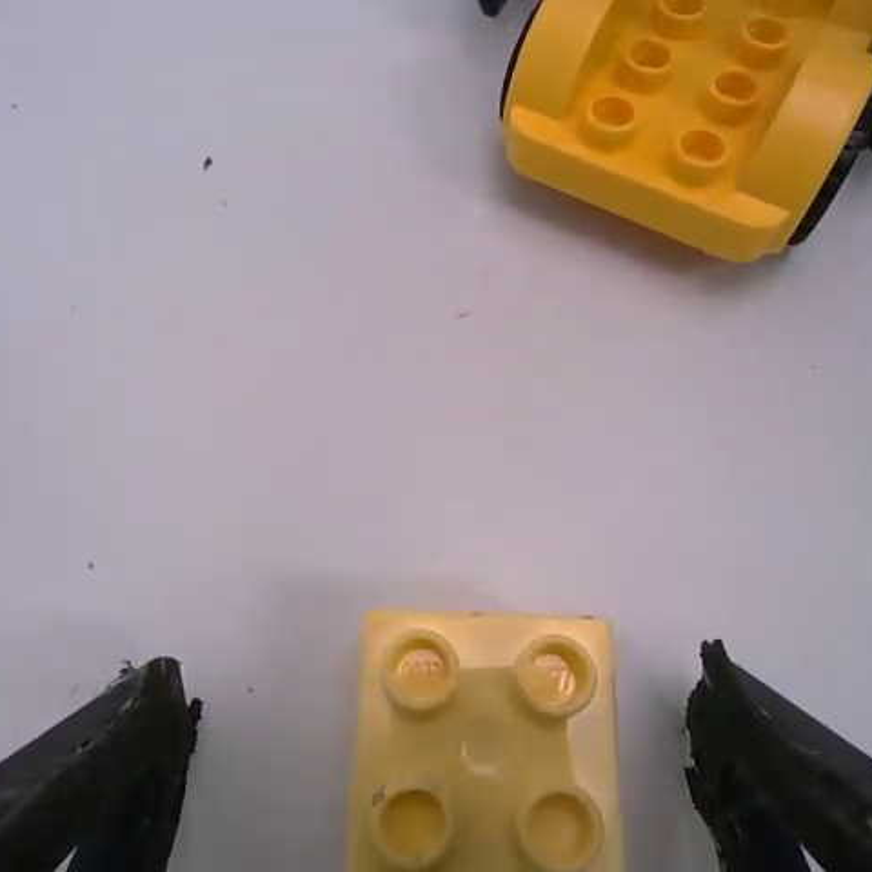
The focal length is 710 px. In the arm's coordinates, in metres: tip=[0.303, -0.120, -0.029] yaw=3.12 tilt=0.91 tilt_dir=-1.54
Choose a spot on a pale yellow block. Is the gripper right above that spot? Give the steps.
Pale yellow block: pixel (487, 745)
Going straight down, the gripper lands at: (435, 700)
Gap right in the image: about 0.007 m
Gap up in the image: about -0.007 m
Image right, in the arm's axes = (cos(yaw), sin(yaw)) = (cos(3.12), sin(3.12)) = (-1.000, 0.022)
Image up, in the arm's axes = (-sin(yaw), cos(yaw)) = (-0.022, -1.000)
Move = gap right * image right + gap up * image up = 0.007 * (-1.000, 0.022) + (-0.007) * (-0.022, -1.000) = (-0.007, 0.007) m
Goal = tip + move = (0.303, -0.120) + (-0.007, 0.007) = (0.296, -0.113) m
Length of the move = sqrt((-0.007)^2 + 0.007^2) = 0.010 m
Lined up (within 0.02 m)? 0.010 < 0.02, so yes
